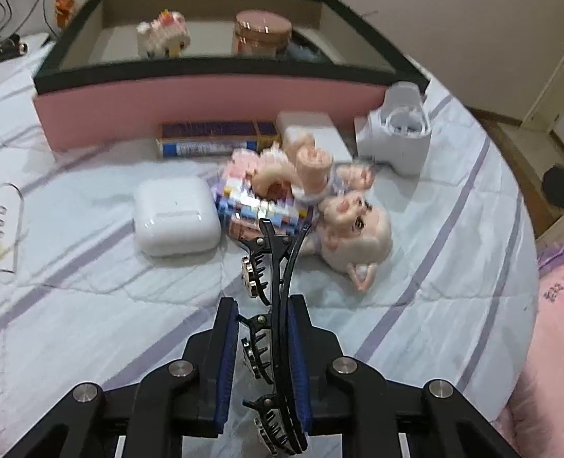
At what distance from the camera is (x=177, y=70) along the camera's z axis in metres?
0.159

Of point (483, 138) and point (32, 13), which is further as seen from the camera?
point (32, 13)

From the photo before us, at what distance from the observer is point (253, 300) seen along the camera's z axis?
14.8 centimetres

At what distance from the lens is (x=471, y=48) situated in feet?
4.726

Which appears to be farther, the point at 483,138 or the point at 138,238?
the point at 483,138

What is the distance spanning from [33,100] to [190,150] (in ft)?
0.356

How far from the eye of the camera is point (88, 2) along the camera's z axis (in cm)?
20.7

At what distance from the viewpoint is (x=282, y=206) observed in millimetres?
153

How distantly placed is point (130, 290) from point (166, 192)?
5.2cm

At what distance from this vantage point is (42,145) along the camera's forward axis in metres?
0.167

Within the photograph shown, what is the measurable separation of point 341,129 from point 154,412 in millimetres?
223

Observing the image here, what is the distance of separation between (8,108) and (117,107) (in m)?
0.134

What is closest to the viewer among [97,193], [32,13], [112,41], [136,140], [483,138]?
[97,193]

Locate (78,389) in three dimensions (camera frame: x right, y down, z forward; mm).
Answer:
(-51, 42, 61)

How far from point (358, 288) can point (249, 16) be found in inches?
8.61

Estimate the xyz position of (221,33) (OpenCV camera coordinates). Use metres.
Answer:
(-0.063, -0.216, 0.298)

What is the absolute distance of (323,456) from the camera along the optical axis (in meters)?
0.111

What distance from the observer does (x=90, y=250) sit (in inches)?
5.47

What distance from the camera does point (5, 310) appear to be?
10.8 cm

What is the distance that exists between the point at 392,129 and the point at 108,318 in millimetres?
207

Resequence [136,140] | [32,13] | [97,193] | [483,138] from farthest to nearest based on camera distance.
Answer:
[32,13], [483,138], [136,140], [97,193]

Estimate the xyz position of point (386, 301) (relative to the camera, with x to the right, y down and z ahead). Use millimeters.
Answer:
(57, 39, 162)

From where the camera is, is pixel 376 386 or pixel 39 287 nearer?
pixel 376 386
